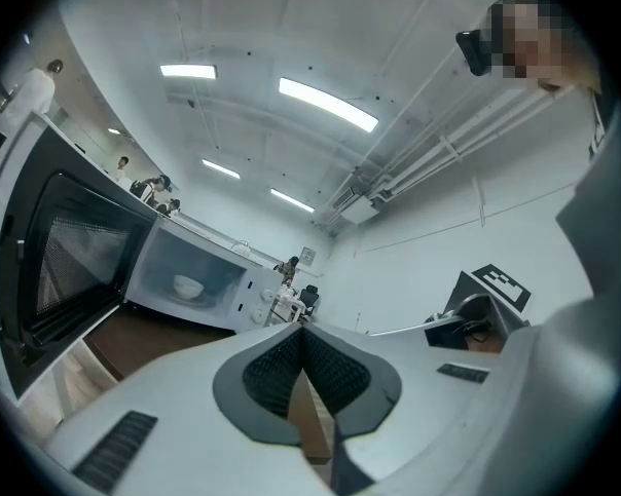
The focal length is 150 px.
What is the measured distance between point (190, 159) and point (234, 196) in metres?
2.004

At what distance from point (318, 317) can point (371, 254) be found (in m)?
2.070

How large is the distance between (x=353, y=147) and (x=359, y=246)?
6.815ft

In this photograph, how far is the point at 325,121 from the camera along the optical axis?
6.902 ft

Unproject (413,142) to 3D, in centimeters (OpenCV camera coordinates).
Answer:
(141.4, -142.9, 164.5)

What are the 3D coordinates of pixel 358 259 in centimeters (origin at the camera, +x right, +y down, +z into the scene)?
(102.7, 24.5, 326.8)

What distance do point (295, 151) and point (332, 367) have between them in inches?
138.69

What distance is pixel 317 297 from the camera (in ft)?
13.089

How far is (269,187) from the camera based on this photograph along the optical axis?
14.450 feet

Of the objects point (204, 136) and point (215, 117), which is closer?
point (215, 117)

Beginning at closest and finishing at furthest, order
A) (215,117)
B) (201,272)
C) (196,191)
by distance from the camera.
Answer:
(201,272) → (215,117) → (196,191)

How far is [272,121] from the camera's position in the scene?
7.692 ft

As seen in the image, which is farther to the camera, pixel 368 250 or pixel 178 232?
pixel 368 250

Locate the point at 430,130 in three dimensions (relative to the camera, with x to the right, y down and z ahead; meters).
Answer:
(1.522, -1.464, 1.392)

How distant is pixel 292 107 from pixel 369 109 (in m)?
1.227

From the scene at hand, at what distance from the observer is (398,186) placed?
209.6 centimetres

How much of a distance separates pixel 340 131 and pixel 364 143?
0.437 m

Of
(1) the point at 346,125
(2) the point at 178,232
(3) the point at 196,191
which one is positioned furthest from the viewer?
(3) the point at 196,191

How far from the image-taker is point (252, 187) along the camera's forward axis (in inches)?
179.71

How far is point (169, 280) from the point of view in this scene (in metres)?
0.323

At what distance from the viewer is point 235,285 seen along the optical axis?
1.489 feet

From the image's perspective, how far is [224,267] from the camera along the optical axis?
430mm

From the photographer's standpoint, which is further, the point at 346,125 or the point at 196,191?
the point at 196,191
